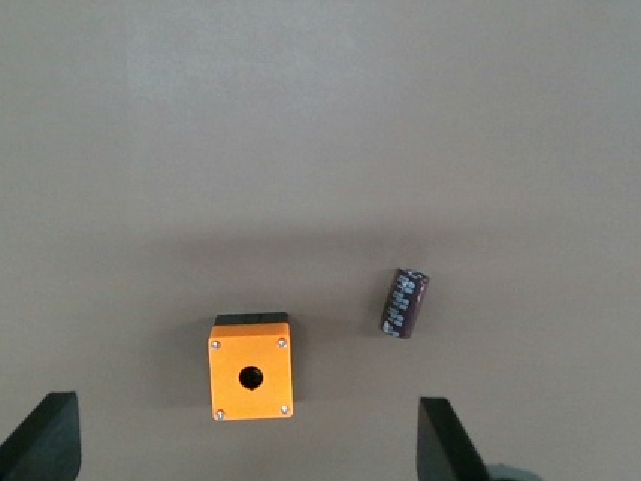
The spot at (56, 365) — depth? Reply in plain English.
The depth is 56.7 centimetres.

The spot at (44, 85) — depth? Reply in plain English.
The depth is 51.2 centimetres.

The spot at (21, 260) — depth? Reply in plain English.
The depth is 54.3 centimetres.

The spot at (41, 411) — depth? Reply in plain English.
The depth is 13.5 centimetres.

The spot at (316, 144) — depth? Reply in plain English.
The depth is 54.1 centimetres.

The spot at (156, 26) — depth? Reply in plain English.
The depth is 50.8 centimetres.

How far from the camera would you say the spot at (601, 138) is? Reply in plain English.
Its depth is about 56.0 centimetres.

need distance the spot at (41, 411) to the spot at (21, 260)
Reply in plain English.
I get 46.6 centimetres.

